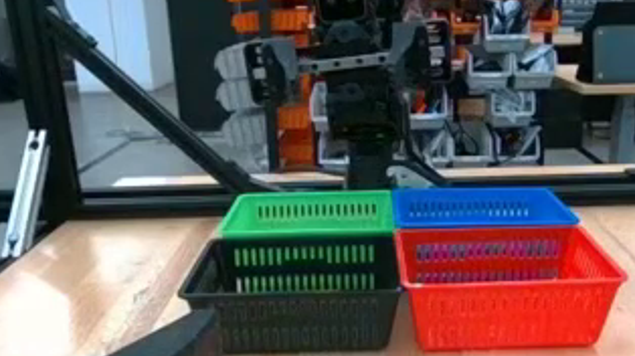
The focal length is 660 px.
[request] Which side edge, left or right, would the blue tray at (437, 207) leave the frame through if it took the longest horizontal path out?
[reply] left
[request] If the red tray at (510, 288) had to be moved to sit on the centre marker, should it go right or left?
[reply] left
